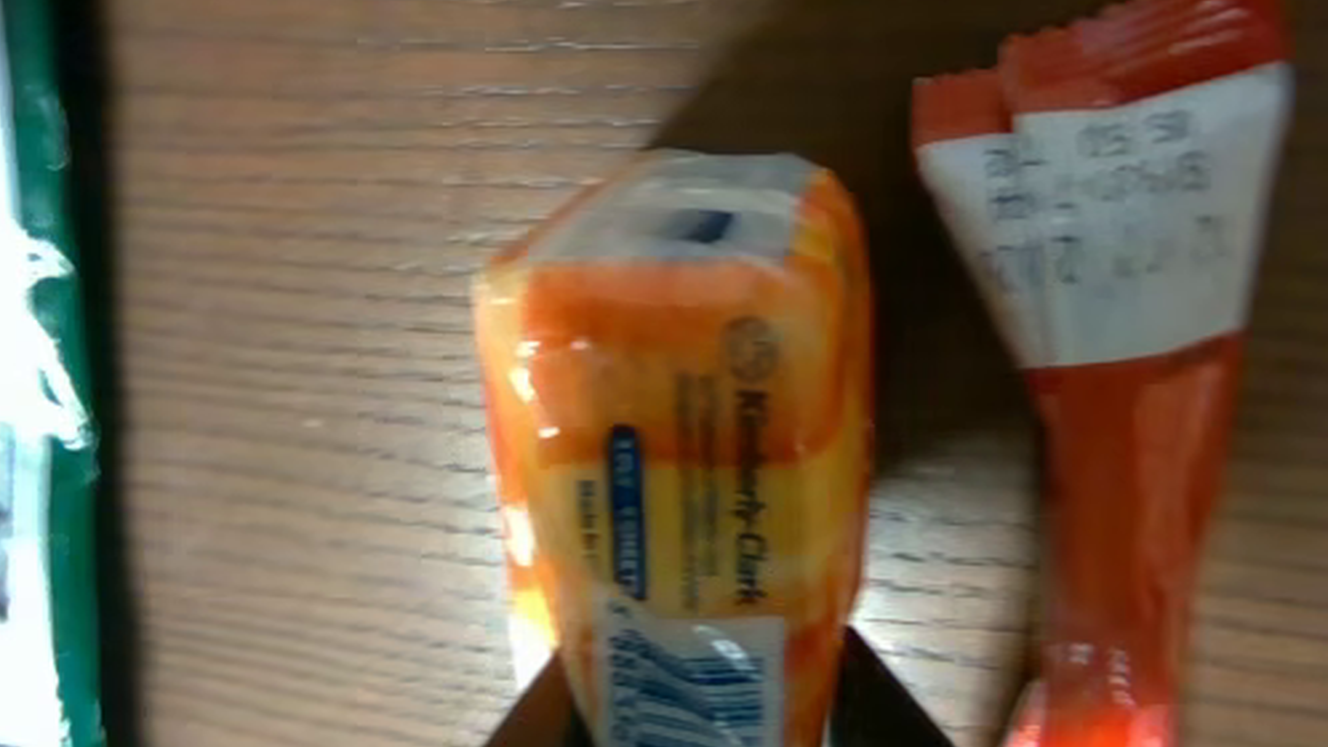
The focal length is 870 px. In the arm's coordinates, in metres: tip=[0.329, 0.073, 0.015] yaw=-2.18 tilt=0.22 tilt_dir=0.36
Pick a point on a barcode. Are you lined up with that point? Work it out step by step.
Barcode: at (689, 670)
Going straight down, the gripper lands at: (688, 709)
Offset right in the picture ≈ 0.003 m
Offset up in the picture ≈ 0.018 m
Picture right, in the arm's axes = (cos(yaw), sin(yaw)) = (cos(-2.18), sin(-2.18)) = (-0.572, -0.820)
Picture up, in the arm's axes = (-sin(yaw), cos(yaw)) = (0.820, -0.572)
Move = offset right × picture right + offset up × picture up = 0.003 × (-0.572, -0.820) + 0.018 × (0.820, -0.572) = (0.013, -0.013) m
Goal = tip + move = (0.329, 0.073) + (0.013, -0.013) = (0.342, 0.060) m
Length of the move = √(0.013² + (-0.013)²) = 0.018 m
Lined up (within 0.02 m)? 0.018 < 0.02, so yes
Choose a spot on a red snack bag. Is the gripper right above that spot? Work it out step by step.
Red snack bag: at (1100, 150)
Going straight down, the gripper lands at: (688, 709)
Offset right in the picture ≈ 0.036 m
Offset up in the picture ≈ 0.060 m
Picture right, in the arm's axes = (cos(yaw), sin(yaw)) = (cos(-2.18), sin(-2.18)) = (-0.572, -0.820)
Picture up, in the arm's axes = (-sin(yaw), cos(yaw)) = (0.820, -0.572)
Move = offset right × picture right + offset up × picture up = 0.036 × (-0.572, -0.820) + 0.060 × (0.820, -0.572) = (0.029, -0.064) m
Goal = tip + move = (0.329, 0.073) + (0.029, -0.064) = (0.358, 0.009) m
Length of the move = √(0.029² + (-0.064)²) = 0.070 m
Lined up (within 0.02 m)? 0.070 ≥ 0.02, so no
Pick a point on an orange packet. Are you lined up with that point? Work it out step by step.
Orange packet: at (673, 313)
Going straight down, the gripper lands at: (688, 709)
Offset right in the picture ≈ 0.002 m
Offset up in the picture ≈ 0.048 m
Picture right, in the arm's axes = (cos(yaw), sin(yaw)) = (cos(-2.18), sin(-2.18)) = (-0.572, -0.820)
Picture up, in the arm's axes = (-sin(yaw), cos(yaw)) = (0.820, -0.572)
Move = offset right × picture right + offset up × picture up = 0.002 × (-0.572, -0.820) + 0.048 × (0.820, -0.572) = (0.038, -0.029) m
Goal = tip + move = (0.329, 0.073) + (0.038, -0.029) = (0.367, 0.044) m
Length of the move = √(0.038² + (-0.029)²) = 0.048 m
Lined up (within 0.02 m)? 0.048 ≥ 0.02, so no
